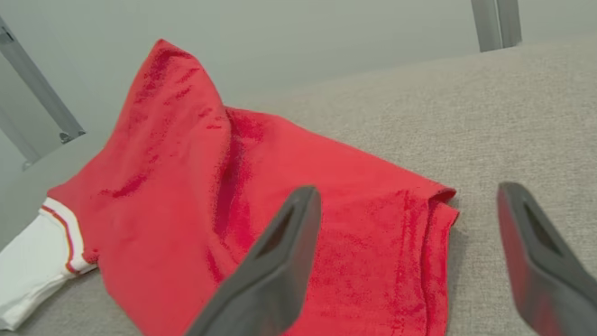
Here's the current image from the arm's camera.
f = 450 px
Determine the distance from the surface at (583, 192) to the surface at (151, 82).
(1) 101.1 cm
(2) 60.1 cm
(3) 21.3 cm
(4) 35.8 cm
(4) 35.8 cm
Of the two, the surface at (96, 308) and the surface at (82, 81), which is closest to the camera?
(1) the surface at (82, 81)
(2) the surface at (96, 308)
(2) the surface at (96, 308)
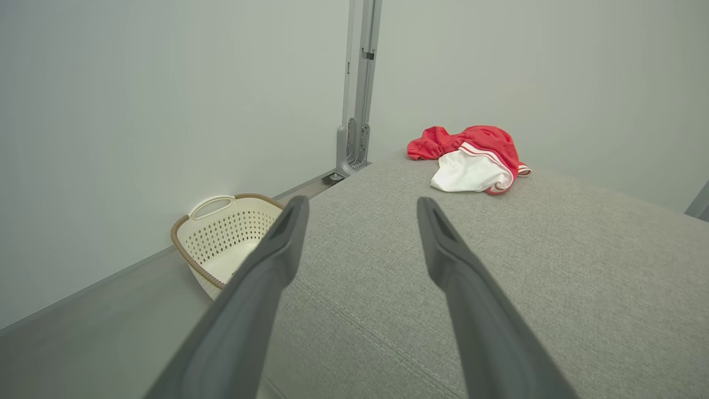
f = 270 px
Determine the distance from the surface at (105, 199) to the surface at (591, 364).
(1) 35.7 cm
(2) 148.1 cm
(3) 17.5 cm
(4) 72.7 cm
(4) 72.7 cm
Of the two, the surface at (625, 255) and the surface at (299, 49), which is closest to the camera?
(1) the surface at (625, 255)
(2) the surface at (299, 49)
(1) the surface at (625, 255)
